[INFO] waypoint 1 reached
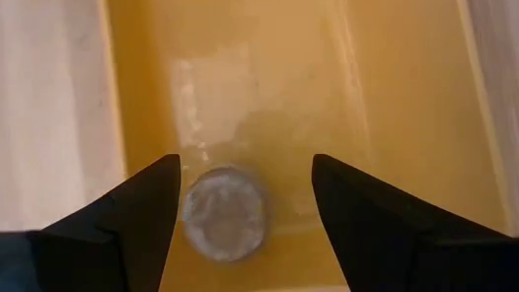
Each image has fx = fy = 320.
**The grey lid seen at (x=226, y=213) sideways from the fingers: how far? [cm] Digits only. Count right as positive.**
-0.6

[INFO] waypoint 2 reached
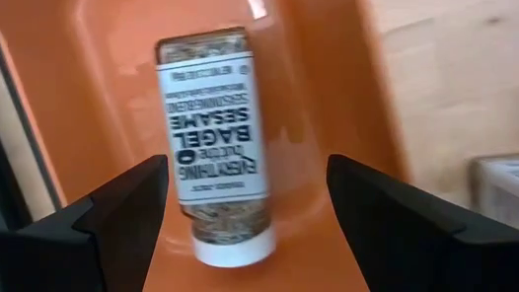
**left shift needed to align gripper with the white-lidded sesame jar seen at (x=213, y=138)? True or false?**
true

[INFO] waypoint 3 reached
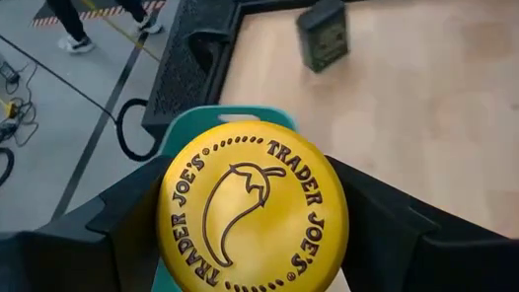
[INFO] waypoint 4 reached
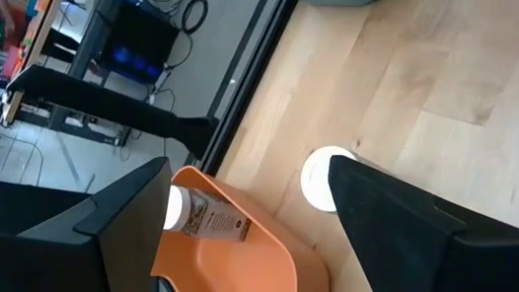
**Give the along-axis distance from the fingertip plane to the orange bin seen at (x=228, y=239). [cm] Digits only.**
19.8

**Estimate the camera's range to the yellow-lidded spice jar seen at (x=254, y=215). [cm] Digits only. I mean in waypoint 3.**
7.3

